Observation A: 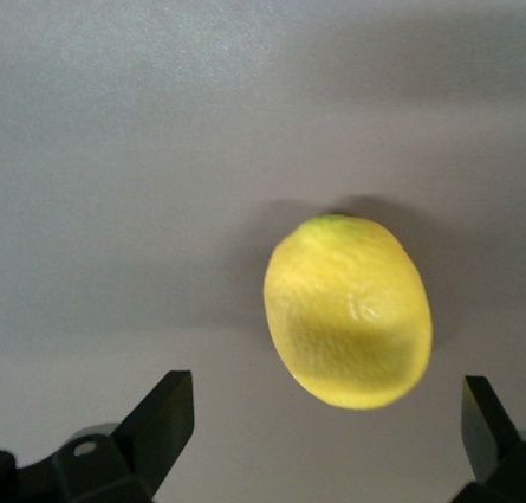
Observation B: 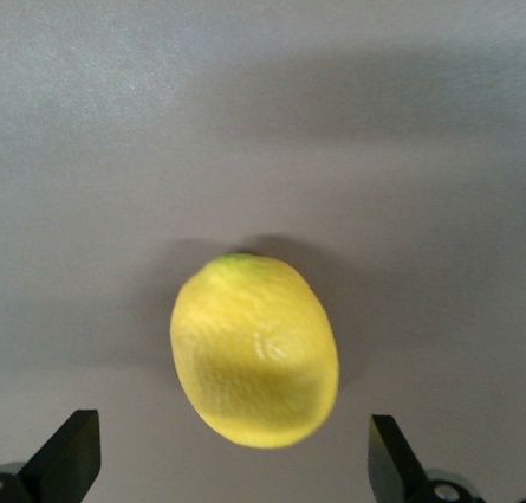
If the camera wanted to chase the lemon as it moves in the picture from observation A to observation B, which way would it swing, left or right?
left

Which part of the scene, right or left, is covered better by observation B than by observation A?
right

